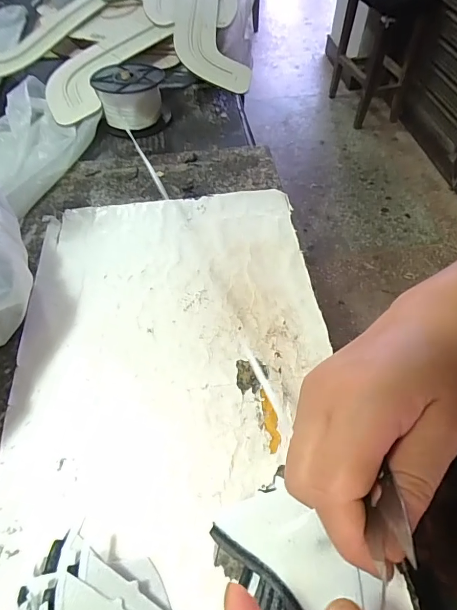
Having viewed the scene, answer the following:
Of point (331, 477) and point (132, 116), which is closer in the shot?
point (331, 477)

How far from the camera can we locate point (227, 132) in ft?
1.709

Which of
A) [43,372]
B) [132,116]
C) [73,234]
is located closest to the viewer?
[43,372]

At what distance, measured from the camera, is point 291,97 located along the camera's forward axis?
7.034 ft

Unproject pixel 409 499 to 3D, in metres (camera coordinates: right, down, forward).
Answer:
(0.073, 0.079, 0.159)

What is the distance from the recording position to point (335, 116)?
1986mm

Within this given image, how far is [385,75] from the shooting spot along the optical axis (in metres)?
1.923

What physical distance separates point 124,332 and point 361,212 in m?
1.410

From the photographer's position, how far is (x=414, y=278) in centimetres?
133.6

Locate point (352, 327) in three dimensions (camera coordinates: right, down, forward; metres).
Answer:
(0.379, 0.068, 1.195)

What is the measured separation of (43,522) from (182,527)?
88 millimetres

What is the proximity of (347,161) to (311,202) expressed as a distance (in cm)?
33.3

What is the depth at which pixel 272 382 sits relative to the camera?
0.996 ft

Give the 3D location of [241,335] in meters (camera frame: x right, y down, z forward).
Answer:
(0.010, 0.025, 0.329)

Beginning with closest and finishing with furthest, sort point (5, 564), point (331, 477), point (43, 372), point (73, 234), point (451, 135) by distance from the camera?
point (331, 477) < point (5, 564) < point (43, 372) < point (73, 234) < point (451, 135)

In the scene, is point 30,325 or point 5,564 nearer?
point 5,564

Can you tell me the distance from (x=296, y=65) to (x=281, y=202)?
94.93 inches

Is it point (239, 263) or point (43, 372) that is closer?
point (43, 372)

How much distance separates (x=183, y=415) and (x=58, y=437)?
90mm

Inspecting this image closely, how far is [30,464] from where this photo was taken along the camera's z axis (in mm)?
270

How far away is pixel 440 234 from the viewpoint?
1453 mm

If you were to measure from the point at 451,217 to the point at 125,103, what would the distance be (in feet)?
4.594

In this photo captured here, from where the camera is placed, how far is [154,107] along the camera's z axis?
1.708ft
